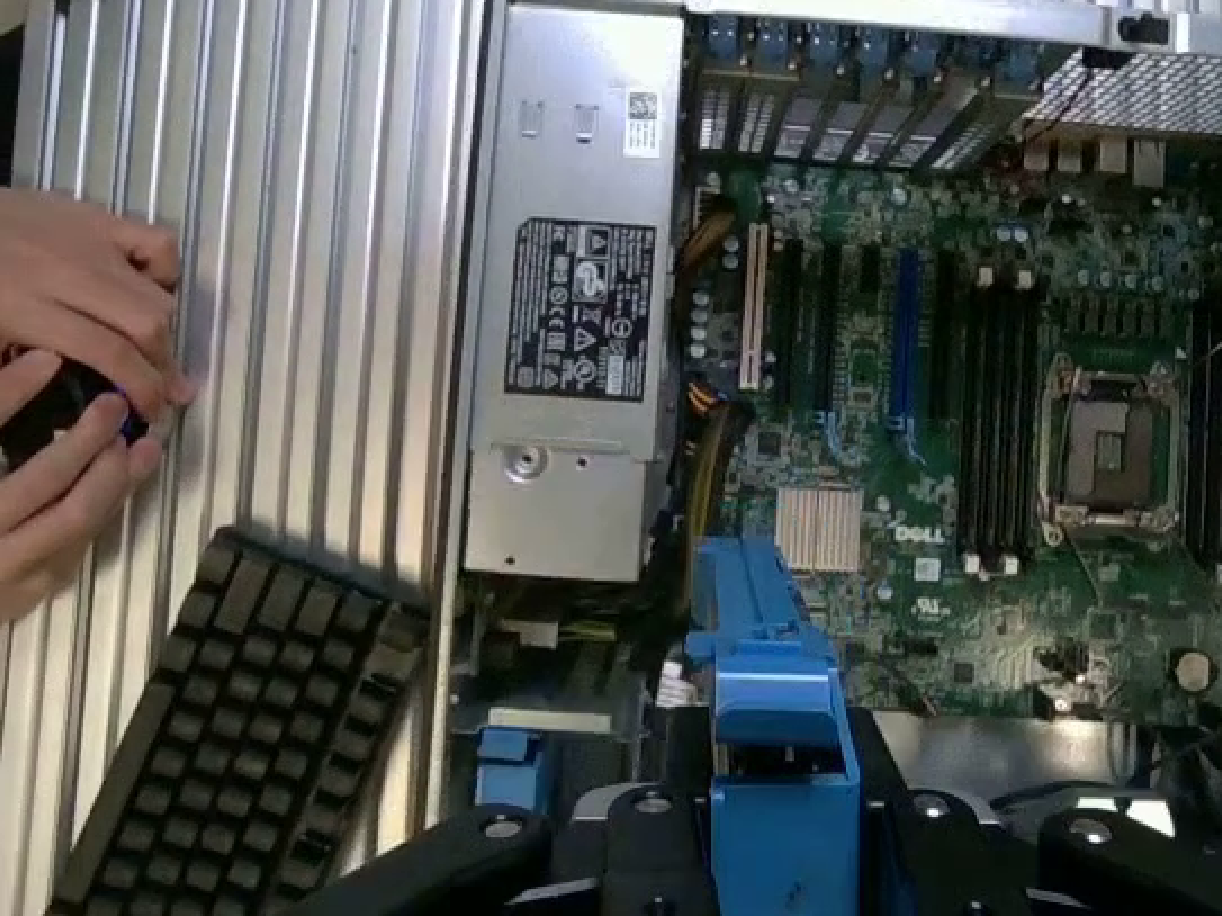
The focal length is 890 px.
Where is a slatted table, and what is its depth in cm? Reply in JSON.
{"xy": [322, 181], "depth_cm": 48.0}
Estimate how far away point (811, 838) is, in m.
0.103
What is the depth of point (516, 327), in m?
0.318
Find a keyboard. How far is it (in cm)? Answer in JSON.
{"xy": [241, 732], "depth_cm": 43.6}
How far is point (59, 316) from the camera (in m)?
0.421
